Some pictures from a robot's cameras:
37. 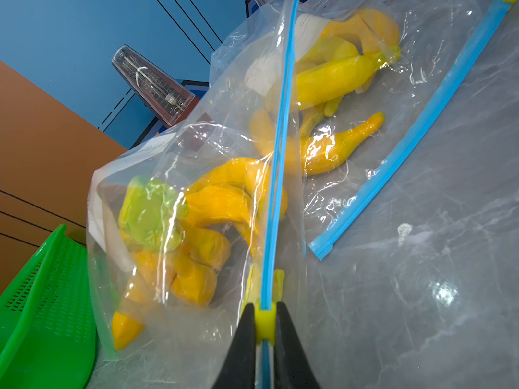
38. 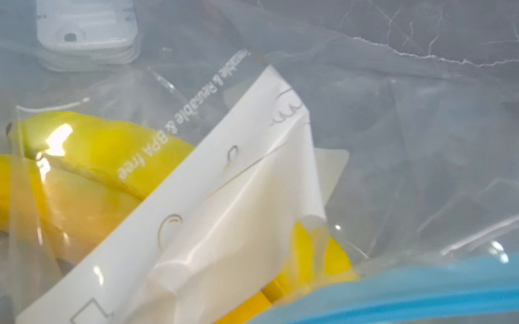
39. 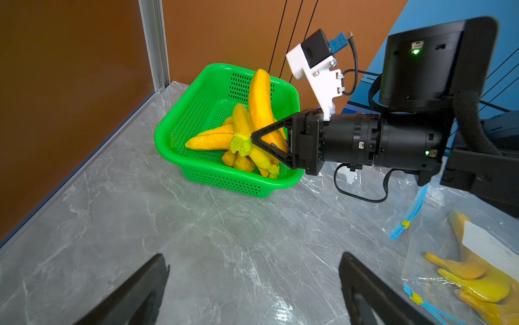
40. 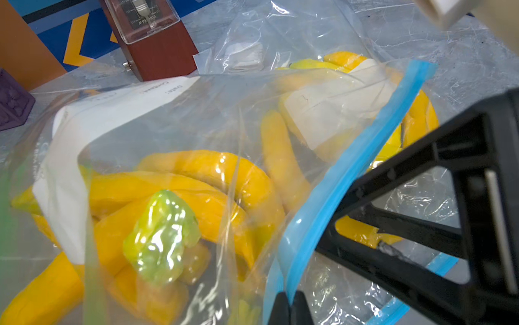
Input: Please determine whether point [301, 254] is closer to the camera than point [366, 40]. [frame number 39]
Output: Yes
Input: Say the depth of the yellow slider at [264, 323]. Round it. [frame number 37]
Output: The yellow slider at [264, 323] sits about 8 cm away.
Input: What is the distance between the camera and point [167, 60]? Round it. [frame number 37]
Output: Depth: 58 cm.
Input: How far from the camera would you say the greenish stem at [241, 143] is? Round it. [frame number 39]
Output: About 29 cm.
